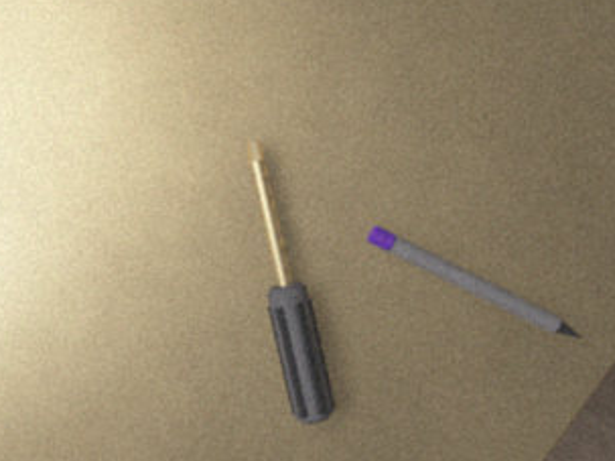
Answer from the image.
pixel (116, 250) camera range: 38.3 cm
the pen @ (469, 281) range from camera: 39.1 cm
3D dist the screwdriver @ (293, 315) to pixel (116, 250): 10.4 cm
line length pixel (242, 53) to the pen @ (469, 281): 17.3 cm
